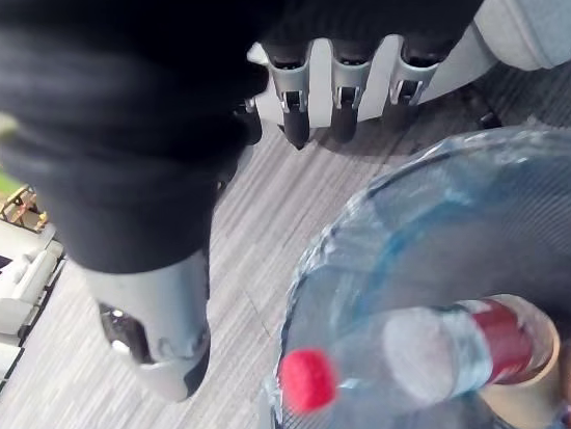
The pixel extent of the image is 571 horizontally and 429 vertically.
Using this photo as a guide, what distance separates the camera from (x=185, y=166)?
0.049m

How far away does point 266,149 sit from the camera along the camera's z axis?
1.245m

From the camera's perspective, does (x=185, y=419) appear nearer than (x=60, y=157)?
No

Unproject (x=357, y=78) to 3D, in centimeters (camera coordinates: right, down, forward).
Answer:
(2.8, -5.3, 12.3)

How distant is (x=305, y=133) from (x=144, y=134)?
0.156 m

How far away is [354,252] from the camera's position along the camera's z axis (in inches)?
8.06

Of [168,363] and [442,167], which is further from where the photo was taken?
[442,167]

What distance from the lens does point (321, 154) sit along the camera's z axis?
880mm

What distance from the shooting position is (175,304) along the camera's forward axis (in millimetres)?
65

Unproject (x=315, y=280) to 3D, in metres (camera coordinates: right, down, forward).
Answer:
(0.020, 0.044, 0.207)

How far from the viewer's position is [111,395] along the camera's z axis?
1096 millimetres

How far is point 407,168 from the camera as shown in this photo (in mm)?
177

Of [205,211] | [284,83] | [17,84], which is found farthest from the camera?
[284,83]

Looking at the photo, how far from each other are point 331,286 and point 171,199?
171mm

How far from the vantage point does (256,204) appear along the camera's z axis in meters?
1.041

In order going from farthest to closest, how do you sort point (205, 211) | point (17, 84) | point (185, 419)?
point (185, 419) → point (205, 211) → point (17, 84)

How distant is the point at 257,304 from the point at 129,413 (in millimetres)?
575

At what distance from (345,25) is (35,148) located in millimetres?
52

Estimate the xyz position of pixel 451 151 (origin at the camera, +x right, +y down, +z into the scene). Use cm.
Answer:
(8.5, -3.3, 16.0)

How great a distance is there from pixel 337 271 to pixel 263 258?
63.4 centimetres

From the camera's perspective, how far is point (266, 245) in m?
0.848

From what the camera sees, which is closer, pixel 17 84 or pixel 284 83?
pixel 17 84
